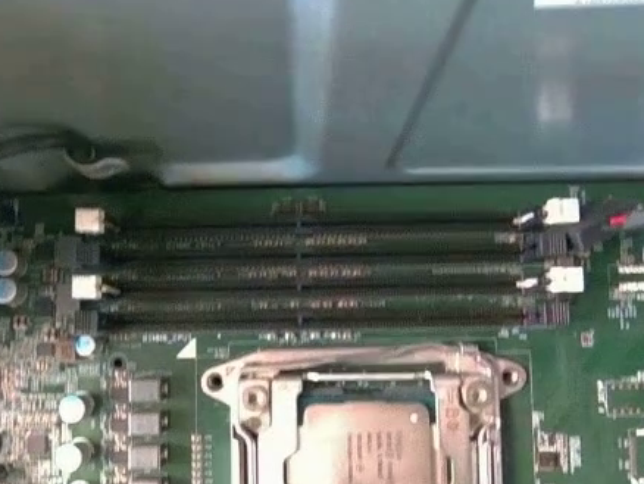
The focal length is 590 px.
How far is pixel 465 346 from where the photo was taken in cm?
18.5

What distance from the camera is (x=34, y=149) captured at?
15.2 centimetres

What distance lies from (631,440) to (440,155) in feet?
0.356

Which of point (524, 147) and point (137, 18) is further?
point (524, 147)

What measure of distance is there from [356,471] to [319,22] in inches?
4.99

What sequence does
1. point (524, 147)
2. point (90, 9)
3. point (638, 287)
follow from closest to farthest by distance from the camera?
point (90, 9) → point (524, 147) → point (638, 287)

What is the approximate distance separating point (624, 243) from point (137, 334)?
0.526 ft

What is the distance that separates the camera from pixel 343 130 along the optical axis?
0.153 m

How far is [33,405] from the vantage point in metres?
0.180

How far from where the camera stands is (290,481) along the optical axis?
0.565 feet

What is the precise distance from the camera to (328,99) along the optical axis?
13.5 cm

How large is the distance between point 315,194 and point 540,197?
0.240ft

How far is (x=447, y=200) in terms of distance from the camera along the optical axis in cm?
19.4

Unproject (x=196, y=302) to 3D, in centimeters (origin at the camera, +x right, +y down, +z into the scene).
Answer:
(-4.0, 1.9, 18.5)

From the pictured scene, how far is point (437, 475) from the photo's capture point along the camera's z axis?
6.85 inches

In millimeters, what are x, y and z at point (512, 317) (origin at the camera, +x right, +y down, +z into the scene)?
(60, 24, 187)

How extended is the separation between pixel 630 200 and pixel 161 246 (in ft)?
0.476

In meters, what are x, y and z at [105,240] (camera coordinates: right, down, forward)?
(-0.067, 0.000, 0.178)

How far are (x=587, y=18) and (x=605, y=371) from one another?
12.4cm

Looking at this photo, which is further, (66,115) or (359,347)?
(359,347)

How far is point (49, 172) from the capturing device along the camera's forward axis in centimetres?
17.7

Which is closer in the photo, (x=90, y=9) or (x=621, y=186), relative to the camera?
(x=90, y=9)

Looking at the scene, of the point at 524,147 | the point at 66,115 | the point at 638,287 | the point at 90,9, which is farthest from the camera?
the point at 638,287
